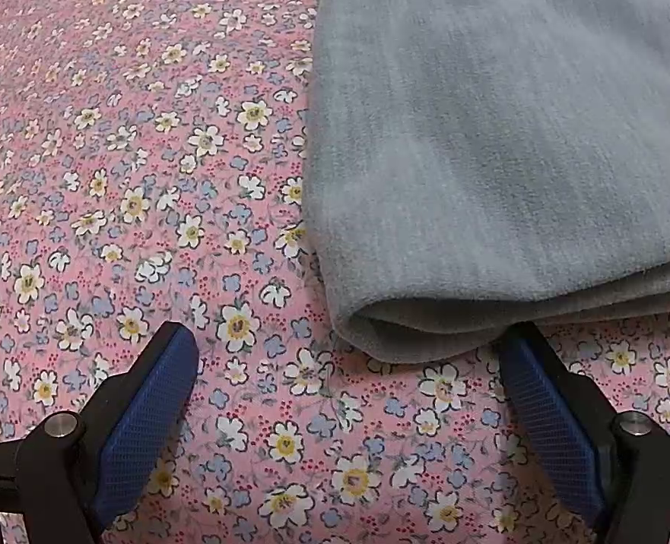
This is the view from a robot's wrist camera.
please estimate depth for pixel (393, 341)
About 11.0 cm from the camera.
camera to pixel (420, 313) distance pls
10.5 cm.
Which has the larger depth value, pixel (82, 31) or pixel (117, 96)?
Pixel (82, 31), it's more distant.
What's the distance to pixel (531, 473) from the camera position?
Depth: 10.0 cm.
